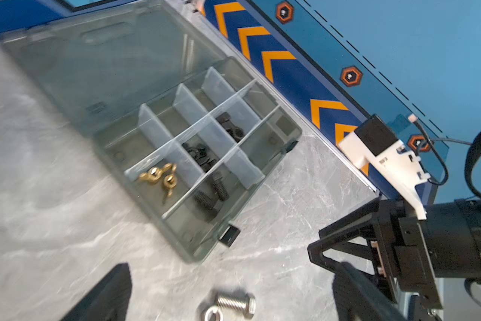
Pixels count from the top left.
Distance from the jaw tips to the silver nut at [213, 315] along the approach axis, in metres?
About 0.120 metres

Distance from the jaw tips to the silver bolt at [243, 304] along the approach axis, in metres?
About 0.133 metres

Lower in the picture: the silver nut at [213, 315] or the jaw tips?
The silver nut at [213, 315]

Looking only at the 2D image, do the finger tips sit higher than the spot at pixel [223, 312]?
Yes

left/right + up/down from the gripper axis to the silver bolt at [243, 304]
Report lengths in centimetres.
1.2 centimetres to the right / 23.9 centimetres down

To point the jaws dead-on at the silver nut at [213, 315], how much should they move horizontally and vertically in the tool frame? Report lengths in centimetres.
2.5 centimetres to the left / 23.7 centimetres down

